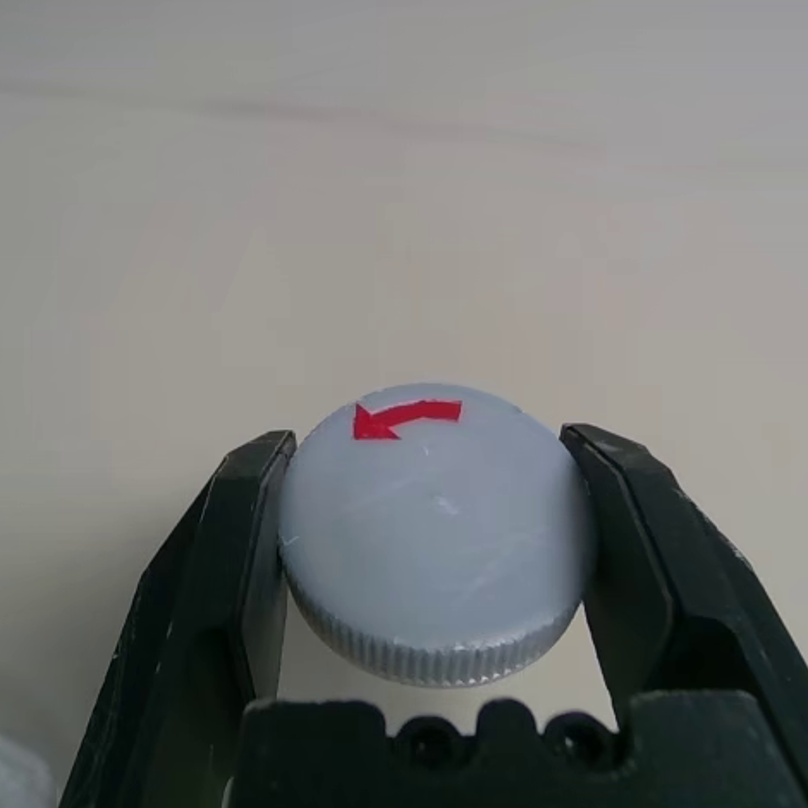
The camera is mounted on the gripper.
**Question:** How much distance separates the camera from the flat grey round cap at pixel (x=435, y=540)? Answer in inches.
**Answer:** 4.1 in, roughly.

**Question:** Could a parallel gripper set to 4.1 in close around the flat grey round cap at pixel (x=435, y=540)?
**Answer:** yes

